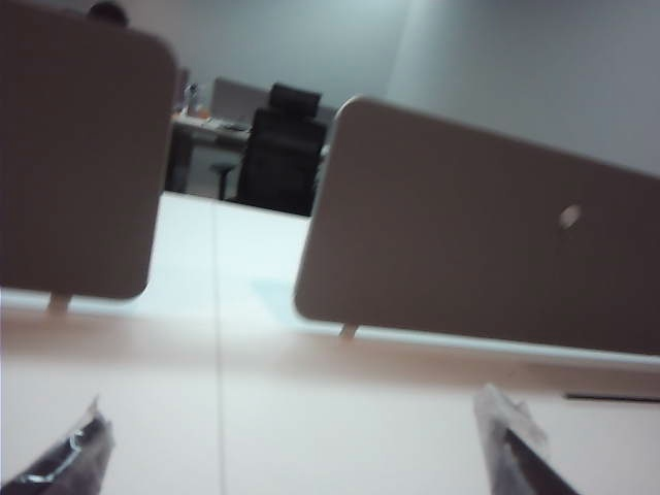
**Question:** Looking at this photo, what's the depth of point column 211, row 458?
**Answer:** ~435 mm.

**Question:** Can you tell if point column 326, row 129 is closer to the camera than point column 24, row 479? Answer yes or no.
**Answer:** No.

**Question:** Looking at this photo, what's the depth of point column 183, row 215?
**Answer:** ~1129 mm.

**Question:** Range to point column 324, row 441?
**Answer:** ~493 mm.

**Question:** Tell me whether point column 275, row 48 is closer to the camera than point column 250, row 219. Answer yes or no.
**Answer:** No.

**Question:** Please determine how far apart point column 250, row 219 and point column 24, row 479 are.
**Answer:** ~1188 mm.

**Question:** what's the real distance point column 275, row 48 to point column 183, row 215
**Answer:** ~2941 mm.

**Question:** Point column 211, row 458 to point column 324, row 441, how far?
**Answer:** ~118 mm.

